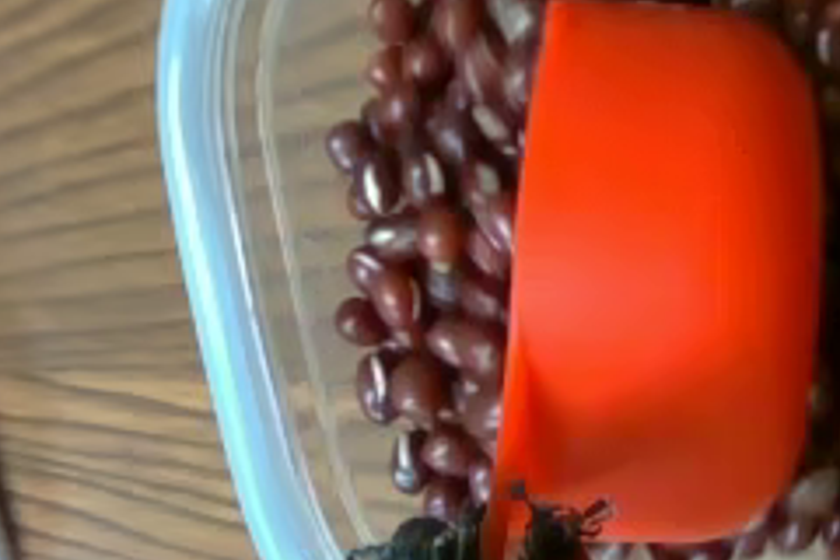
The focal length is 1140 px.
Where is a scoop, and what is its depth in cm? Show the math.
Pixel: (670, 176)
Opposite edges: (516, 262), (816, 285)
Span in pixels = √((816 − 516)² + (285 − 262)²) = 301 px
Actual span ≈ 3.2 cm
Depth = focal length × actual span ÷ span in pixels = 1140 × 3.2 ÷ 301 = 12.1 cm
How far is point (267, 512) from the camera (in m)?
0.135
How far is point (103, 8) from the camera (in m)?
0.245
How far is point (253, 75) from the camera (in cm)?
13.1
